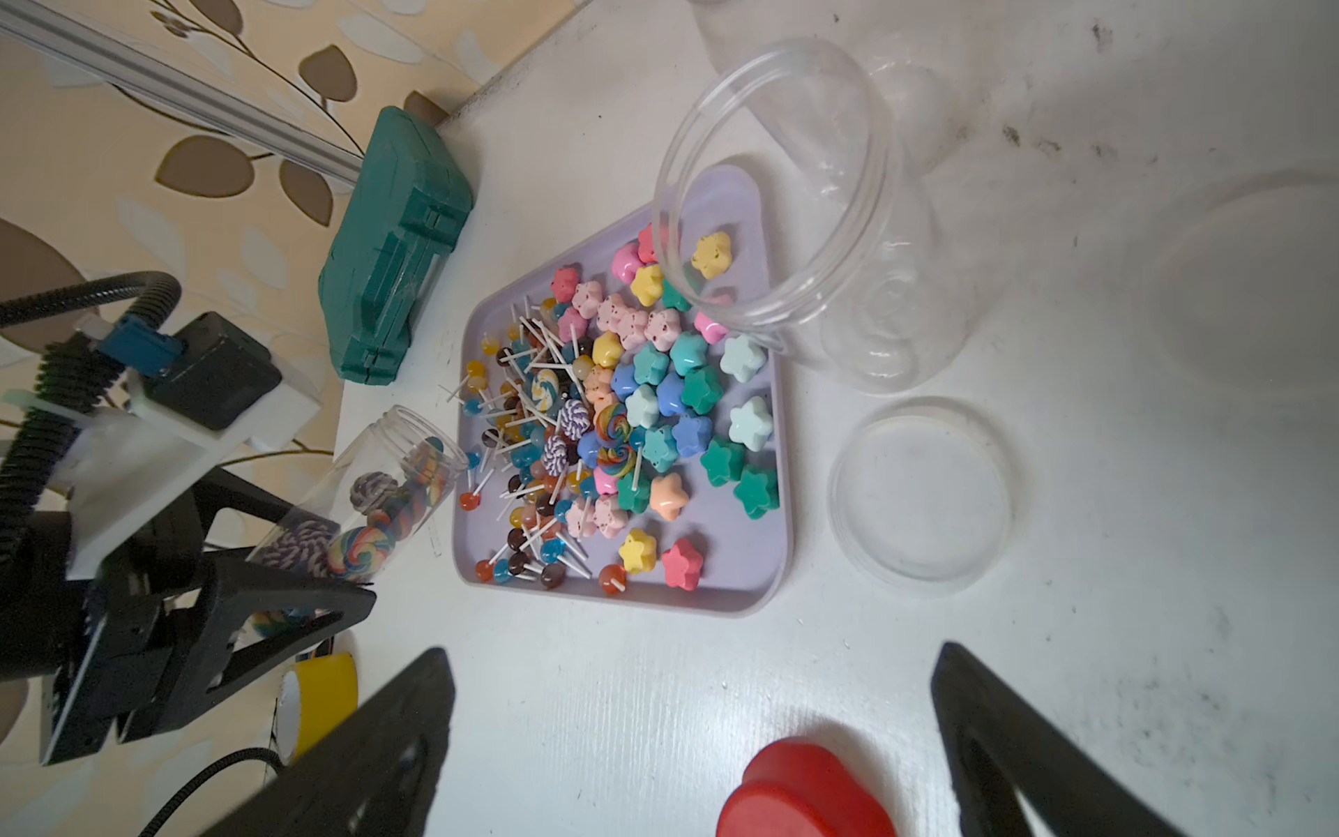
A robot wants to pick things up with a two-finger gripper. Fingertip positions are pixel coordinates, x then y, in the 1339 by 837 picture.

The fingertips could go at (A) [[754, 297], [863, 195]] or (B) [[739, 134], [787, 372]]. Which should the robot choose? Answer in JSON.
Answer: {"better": "B", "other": "too_narrow"}

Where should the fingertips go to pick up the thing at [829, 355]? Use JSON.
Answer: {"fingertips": [[720, 363], [893, 75]]}

